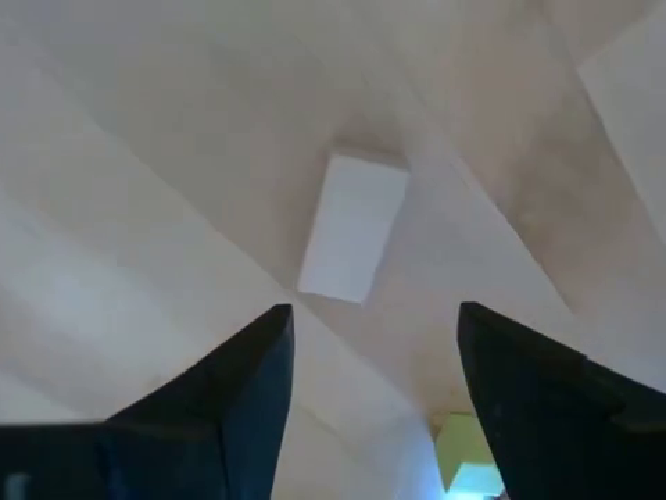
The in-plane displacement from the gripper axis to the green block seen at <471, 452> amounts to 5.5 centimeters right and 11.7 centimeters down.
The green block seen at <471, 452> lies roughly 15.1 centimeters from the fingertips.
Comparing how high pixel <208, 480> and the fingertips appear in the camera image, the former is lower.
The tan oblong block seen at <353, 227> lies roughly 6.6 centimeters from the fingertips.
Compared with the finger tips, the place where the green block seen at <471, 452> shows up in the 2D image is lower.
